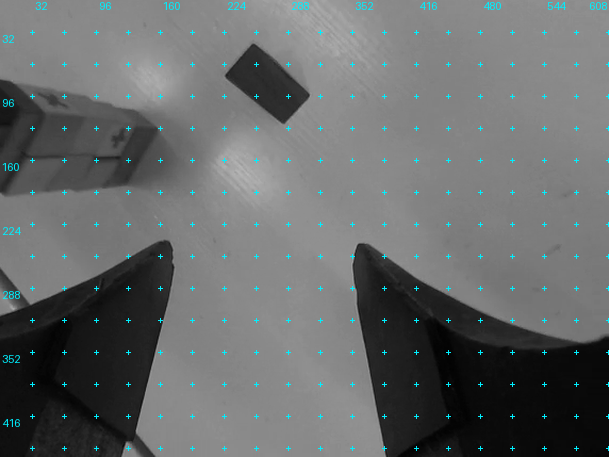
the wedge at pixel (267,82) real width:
1.2 in
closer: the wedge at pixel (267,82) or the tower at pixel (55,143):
the tower
